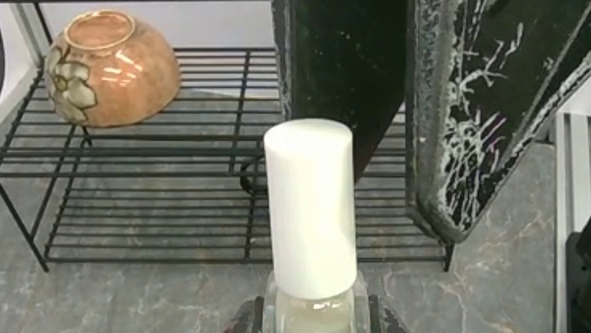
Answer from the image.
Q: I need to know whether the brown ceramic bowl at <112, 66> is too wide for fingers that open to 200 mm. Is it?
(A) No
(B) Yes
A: A
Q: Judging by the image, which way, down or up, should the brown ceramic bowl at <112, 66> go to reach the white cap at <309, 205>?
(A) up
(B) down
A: B
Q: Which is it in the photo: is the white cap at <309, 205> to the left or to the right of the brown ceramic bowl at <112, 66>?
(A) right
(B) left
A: A
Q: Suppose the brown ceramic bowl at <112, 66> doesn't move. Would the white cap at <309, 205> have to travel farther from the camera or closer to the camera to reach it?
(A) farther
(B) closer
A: A
